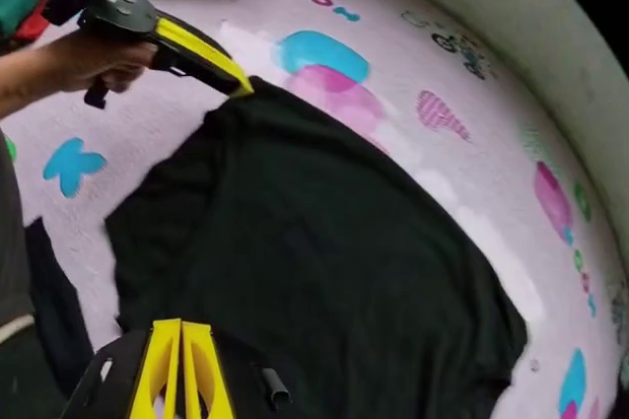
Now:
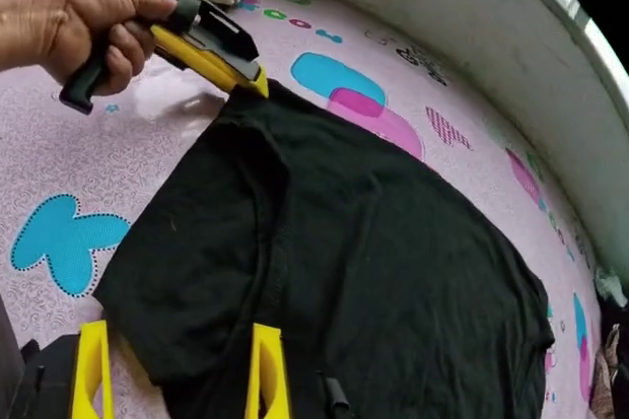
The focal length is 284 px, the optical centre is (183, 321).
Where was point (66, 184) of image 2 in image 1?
[77, 132]
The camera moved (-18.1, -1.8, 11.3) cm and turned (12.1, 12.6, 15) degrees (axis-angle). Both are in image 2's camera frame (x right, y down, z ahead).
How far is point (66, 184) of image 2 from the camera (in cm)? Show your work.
In image 1: (77, 132)
Lens distortion: too large to triangulate
Depth by eye ~ 23.2 cm
